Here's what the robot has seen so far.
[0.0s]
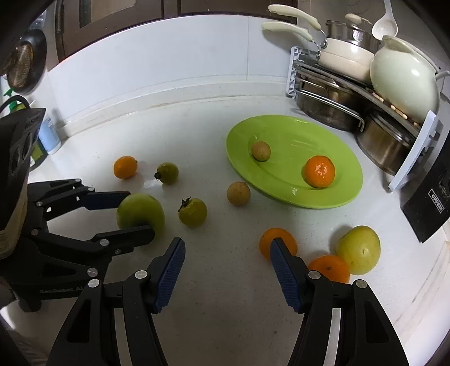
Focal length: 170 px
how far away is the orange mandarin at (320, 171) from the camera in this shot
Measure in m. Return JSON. {"estimate_m": 0.187}
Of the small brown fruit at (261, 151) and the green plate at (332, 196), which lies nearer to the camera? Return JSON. {"estimate": "green plate"}
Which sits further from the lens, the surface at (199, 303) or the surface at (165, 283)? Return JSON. {"estimate": "surface at (199, 303)"}
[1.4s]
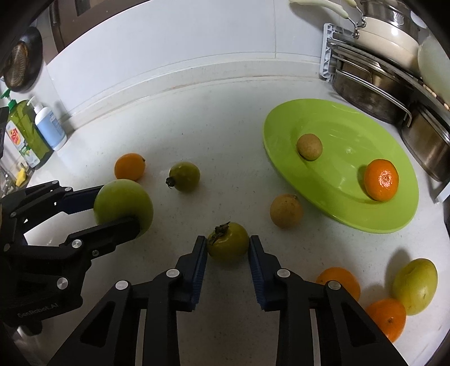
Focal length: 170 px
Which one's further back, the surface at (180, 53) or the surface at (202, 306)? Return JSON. {"estimate": "surface at (180, 53)"}
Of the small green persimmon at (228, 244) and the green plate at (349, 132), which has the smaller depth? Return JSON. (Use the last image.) {"estimate": "small green persimmon"}
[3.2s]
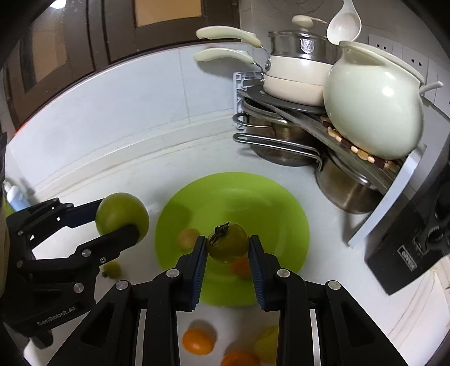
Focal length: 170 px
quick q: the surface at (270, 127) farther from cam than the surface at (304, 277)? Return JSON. {"estimate": true}
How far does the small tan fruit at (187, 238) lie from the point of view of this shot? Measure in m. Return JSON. {"estimate_m": 0.217}
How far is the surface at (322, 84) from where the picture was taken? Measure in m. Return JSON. {"estimate_m": 0.216}
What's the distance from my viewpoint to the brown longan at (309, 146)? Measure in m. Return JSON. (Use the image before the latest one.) {"estimate_m": 0.151}
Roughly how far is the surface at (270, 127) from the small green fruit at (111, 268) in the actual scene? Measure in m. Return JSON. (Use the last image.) {"estimate_m": 0.347}
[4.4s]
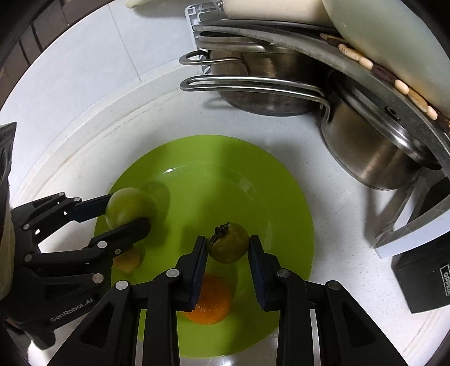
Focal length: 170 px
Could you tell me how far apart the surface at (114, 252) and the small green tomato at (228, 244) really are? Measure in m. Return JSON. {"estimate_m": 0.080}
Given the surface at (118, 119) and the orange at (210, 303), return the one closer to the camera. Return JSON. {"estimate": "orange at (210, 303)"}
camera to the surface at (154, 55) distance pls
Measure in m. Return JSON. {"estimate_m": 0.229}
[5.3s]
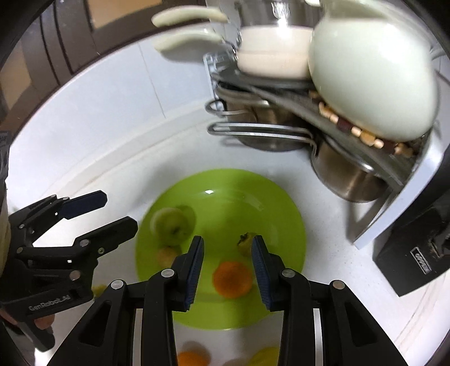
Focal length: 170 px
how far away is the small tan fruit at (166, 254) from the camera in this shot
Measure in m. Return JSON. {"estimate_m": 0.187}
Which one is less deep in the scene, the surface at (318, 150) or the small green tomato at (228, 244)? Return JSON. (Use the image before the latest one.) {"estimate": "small green tomato at (228, 244)"}
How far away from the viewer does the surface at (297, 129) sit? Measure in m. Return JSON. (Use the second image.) {"estimate_m": 0.195}
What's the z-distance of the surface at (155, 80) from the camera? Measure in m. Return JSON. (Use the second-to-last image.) {"estimate_m": 0.263}
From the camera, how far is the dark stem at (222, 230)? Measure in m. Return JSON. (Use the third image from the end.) {"estimate_m": 0.108}
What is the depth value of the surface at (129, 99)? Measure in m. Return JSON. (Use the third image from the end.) {"estimate_m": 0.313}
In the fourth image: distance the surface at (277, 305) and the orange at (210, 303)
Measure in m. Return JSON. {"estimate_m": 0.049}
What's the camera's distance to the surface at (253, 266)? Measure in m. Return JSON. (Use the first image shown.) {"estimate_m": 0.151}
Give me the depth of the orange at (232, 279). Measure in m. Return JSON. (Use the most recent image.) {"estimate_m": 0.151}
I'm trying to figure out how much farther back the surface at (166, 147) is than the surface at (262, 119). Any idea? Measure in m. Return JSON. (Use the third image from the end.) {"estimate_m": 0.130}
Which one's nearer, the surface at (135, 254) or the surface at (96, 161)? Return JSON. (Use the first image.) {"estimate": "surface at (135, 254)"}
